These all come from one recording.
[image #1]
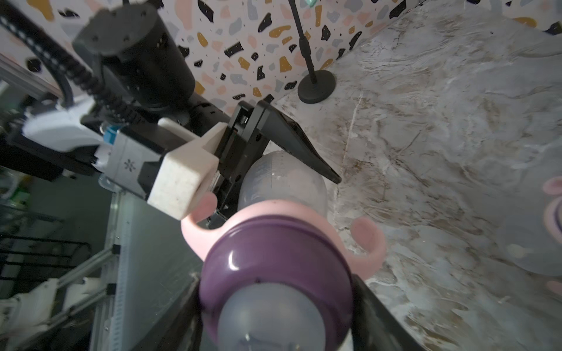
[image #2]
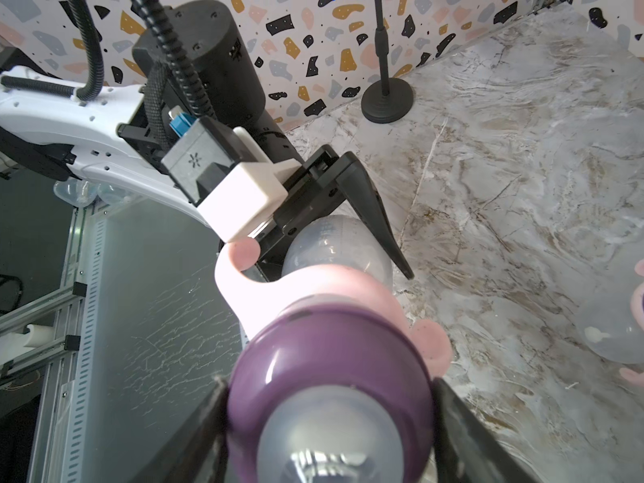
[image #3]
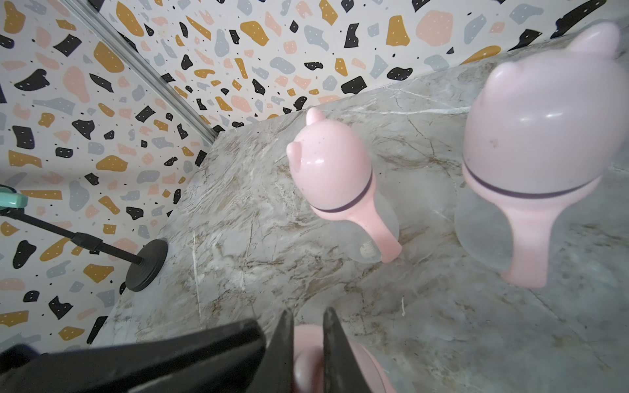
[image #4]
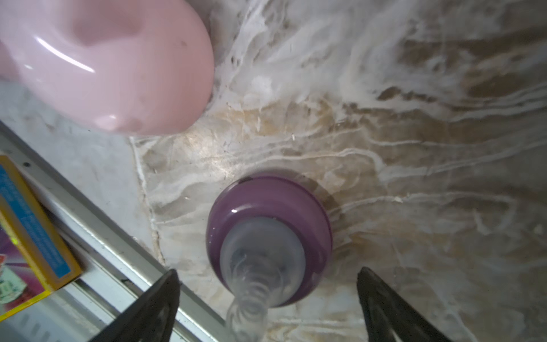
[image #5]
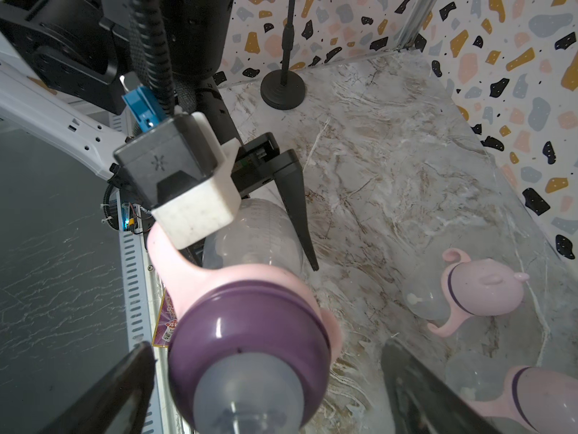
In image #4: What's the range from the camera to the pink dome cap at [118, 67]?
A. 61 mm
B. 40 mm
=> A. 61 mm
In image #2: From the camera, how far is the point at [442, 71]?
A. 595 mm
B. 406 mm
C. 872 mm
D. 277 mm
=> A. 595 mm
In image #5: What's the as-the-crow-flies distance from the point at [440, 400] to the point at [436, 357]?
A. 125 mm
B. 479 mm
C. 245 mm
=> B. 479 mm
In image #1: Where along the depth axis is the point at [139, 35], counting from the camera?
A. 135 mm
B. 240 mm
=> A. 135 mm
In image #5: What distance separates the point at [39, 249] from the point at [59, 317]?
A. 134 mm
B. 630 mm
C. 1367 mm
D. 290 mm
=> A. 134 mm
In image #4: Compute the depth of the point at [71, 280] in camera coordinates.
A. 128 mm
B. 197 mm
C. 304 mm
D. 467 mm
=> A. 128 mm
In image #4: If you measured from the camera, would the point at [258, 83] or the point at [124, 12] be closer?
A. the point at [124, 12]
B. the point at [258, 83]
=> A. the point at [124, 12]
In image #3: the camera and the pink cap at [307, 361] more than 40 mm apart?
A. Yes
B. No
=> A. Yes
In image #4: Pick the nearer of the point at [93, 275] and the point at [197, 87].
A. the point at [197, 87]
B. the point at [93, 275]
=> A. the point at [197, 87]
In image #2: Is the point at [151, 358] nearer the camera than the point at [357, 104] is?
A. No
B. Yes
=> B. Yes
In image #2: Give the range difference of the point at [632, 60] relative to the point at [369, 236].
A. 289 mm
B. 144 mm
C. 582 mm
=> A. 289 mm
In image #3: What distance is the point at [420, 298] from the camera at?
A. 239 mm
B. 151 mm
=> A. 239 mm
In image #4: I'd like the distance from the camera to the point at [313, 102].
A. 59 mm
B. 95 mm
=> B. 95 mm
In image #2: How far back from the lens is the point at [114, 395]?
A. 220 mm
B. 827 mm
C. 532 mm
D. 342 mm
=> C. 532 mm
